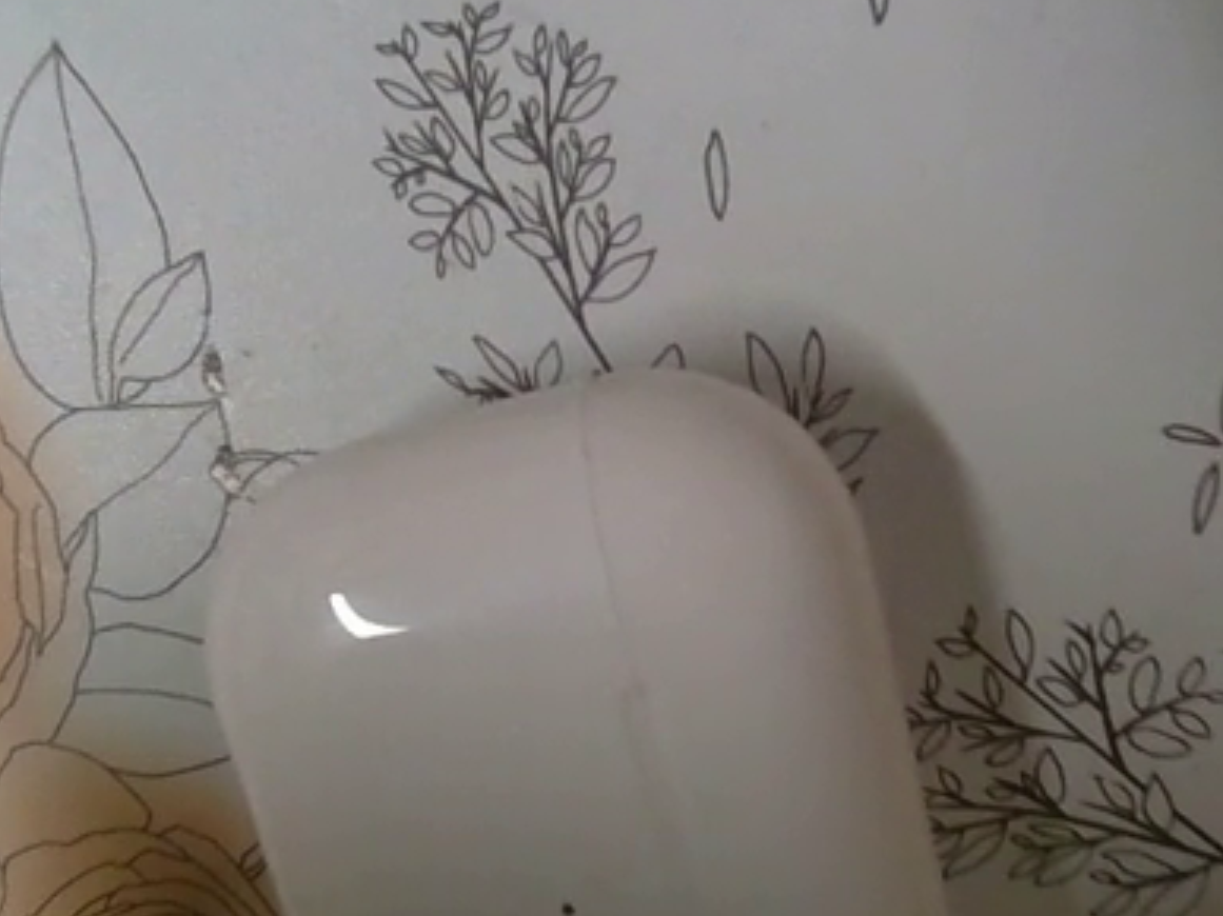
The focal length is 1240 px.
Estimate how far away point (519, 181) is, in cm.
8.7
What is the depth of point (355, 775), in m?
0.077
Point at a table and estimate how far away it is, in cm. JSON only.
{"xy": [1142, 127], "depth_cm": 8.3}
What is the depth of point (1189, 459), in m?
0.088
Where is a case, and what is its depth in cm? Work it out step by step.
Pixel: (576, 825)
Edges: (278, 892), (912, 746)
Span in pixels = sqrt((912 - 278)**2 + (892 - 746)**2) = 651 px
True span ~ 4.3 cm
Distance = focal length * true span / span in pixels = 1240 * 4.3 / 651 = 8.2 cm
